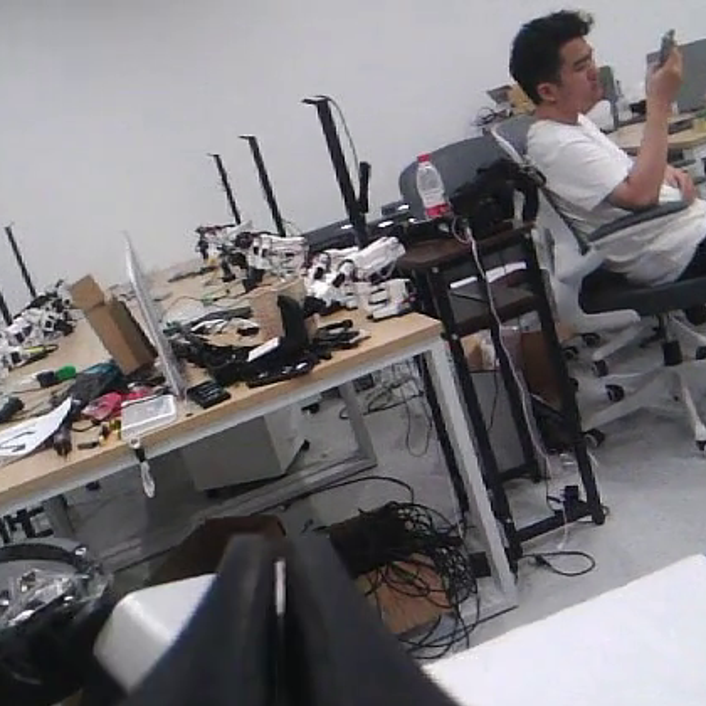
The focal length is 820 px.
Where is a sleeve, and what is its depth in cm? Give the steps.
Position in the image: (582, 172)
Edge pixels: (549, 152), (613, 190)
Apparent size = √((613 − 549)² + (190 − 152)²) = 74 px
Actual size ≈ 19.2 cm
Distance from the camera = focal length × actual size ÷ apparent size = 820 × 19.2 ÷ 74 = 212.8 cm
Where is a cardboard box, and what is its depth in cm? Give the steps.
Position in the image: (111, 320)
Edge pixels: (101, 305), (142, 366)
Apparent size = √((142 − 101)² + (366 − 305)²) = 73 px
Actual size ≈ 19.3 cm
Distance from the camera = focal length × actual size ÷ apparent size = 820 × 19.3 ÷ 73 = 216.8 cm
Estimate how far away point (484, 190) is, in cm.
201.8
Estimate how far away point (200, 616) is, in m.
0.090
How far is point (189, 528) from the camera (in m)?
2.996
